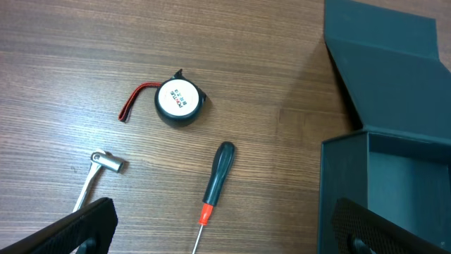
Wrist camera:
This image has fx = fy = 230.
Along where the gripper points, the separation between its tips and the round black tape measure at pixel <180, 98> is 0.175 m.
The Euclidean distance from the gripper fingertips to the screwdriver at pixel <224, 156> is 0.173 m.
Compared with the fingertips, the round black tape measure at pixel <180, 98> sits off to the side by 0.050 m to the left.
